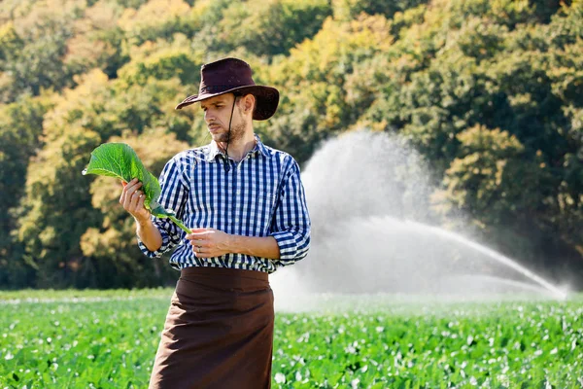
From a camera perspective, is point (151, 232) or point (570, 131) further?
point (570, 131)

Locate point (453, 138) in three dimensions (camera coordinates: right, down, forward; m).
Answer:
(5.92, -2.04, 36.03)

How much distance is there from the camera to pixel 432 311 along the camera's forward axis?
16.4 meters

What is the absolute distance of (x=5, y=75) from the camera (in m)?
65.9

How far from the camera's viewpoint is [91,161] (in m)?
3.45

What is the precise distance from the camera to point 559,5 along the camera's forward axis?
39.9 metres

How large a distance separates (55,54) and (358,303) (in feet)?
171

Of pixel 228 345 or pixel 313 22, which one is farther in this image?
pixel 313 22

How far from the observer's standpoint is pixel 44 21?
77.2 m

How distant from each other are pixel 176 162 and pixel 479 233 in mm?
31475

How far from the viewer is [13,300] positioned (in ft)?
112

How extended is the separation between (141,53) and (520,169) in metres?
39.4

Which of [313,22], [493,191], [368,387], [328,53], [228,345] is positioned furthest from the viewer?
[313,22]

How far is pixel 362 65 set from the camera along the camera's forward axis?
41625 mm

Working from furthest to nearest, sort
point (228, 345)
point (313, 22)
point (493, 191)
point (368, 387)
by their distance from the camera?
1. point (313, 22)
2. point (493, 191)
3. point (368, 387)
4. point (228, 345)

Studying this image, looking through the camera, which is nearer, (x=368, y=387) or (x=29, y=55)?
(x=368, y=387)

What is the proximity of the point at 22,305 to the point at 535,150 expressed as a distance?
1930cm

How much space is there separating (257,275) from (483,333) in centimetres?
698

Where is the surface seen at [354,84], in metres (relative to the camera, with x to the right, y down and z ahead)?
(2.60, -4.58, 40.91)

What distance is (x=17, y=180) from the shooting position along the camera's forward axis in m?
51.4

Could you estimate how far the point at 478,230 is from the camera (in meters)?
34.5

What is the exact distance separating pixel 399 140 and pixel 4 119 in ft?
80.9

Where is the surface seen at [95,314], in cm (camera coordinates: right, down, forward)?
(-350, 214, 1761)
